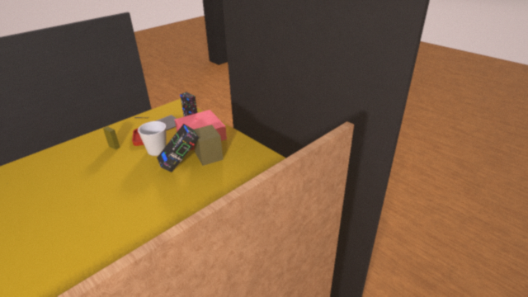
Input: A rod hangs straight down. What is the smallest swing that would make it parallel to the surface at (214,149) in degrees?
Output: around 0 deg
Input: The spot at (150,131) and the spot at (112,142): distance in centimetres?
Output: around 12.6cm
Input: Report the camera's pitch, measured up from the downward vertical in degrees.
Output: around 56 deg
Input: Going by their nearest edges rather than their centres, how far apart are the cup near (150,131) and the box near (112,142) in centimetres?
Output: around 8.7cm
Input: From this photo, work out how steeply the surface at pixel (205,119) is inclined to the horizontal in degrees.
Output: around 0 deg
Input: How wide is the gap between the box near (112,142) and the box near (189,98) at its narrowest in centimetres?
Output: around 24.3cm
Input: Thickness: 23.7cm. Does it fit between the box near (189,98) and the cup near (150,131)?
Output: no
